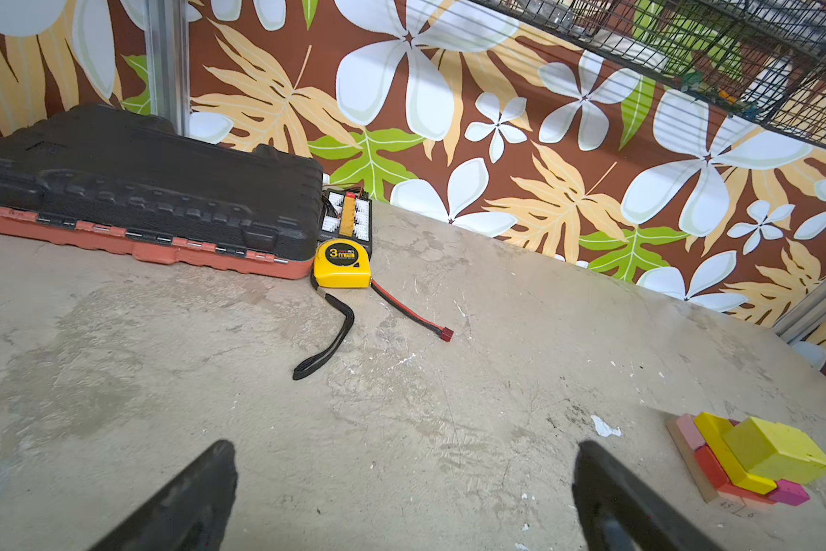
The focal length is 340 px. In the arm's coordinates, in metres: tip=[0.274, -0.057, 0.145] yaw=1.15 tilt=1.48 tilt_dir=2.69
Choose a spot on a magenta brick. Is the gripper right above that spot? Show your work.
Magenta brick: at (792, 495)
Spot straight below the gripper: below the image
Offset right in the image ≈ 0.364 m
Offset up in the image ≈ 0.086 m
Image right, in the arm's axes = (cos(yaw), sin(yaw)) = (cos(1.15), sin(1.15)) = (0.408, 0.913)
Image up, in the arm's axes = (-sin(yaw), cos(yaw)) = (-0.913, 0.408)
Move = offset right · image right + offset up · image up = 0.364 · (0.408, 0.913) + 0.086 · (-0.913, 0.408) = (0.070, 0.367) m
Target = tip + move = (0.274, -0.057) + (0.070, 0.367) = (0.344, 0.310) m
Length of the move = √(0.070² + 0.367²) = 0.374 m
Lined up (within 0.02 m)? 0.374 ≥ 0.02, so no
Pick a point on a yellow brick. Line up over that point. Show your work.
Yellow brick: at (714, 427)
Spot straight below the gripper: below the image
Offset right in the image ≈ 0.327 m
Offset up in the image ≈ 0.134 m
Image right, in the arm's axes = (cos(yaw), sin(yaw)) = (cos(1.15), sin(1.15)) = (0.408, 0.913)
Image up, in the arm's axes = (-sin(yaw), cos(yaw)) = (-0.913, 0.408)
Move = offset right · image right + offset up · image up = 0.327 · (0.408, 0.913) + 0.134 · (-0.913, 0.408) = (0.011, 0.353) m
Target = tip + move = (0.274, -0.057) + (0.011, 0.353) = (0.285, 0.296) m
Length of the move = √(0.011² + 0.353²) = 0.353 m
Lined up already (within 0.02 m)? 0.353 ≥ 0.02, so no
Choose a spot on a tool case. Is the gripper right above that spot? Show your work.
Tool case: at (96, 180)
Spot straight below the gripper: below the image
Offset right in the image ≈ -0.235 m
Offset up in the image ≈ 0.220 m
Image right, in the arm's axes = (cos(yaw), sin(yaw)) = (cos(1.15), sin(1.15)) = (0.408, 0.913)
Image up, in the arm's axes = (-sin(yaw), cos(yaw)) = (-0.913, 0.408)
Move = offset right · image right + offset up · image up = -0.235 · (0.408, 0.913) + 0.220 · (-0.913, 0.408) = (-0.297, -0.125) m
Target = tip + move = (0.274, -0.057) + (-0.297, -0.125) = (-0.023, -0.182) m
Length of the move = √((-0.297)² + (-0.125)²) = 0.322 m
Lined up (within 0.02 m)? 0.322 ≥ 0.02, so no
